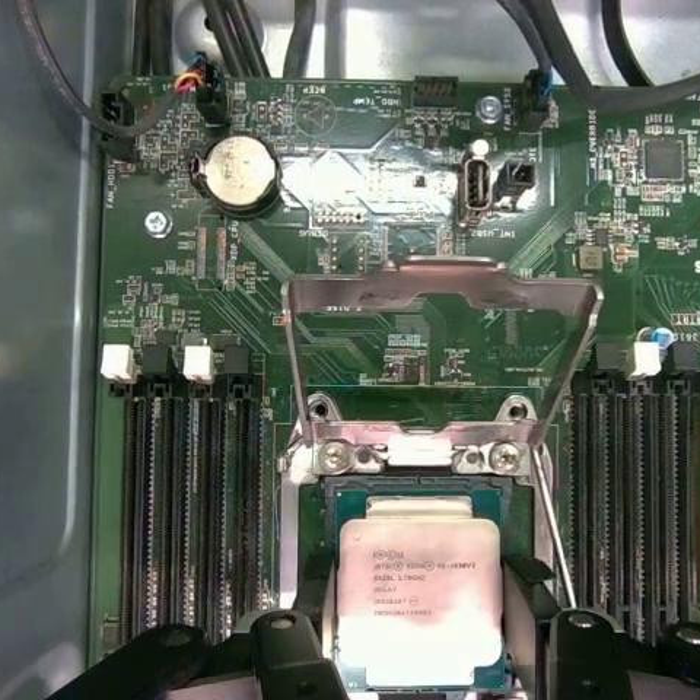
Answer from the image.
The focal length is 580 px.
Jaw opening for the chip @ <661, 153>?
It measures about 0.011 m.

The chip @ <661, 153> is how far from the camera?
Around 0.169 m.

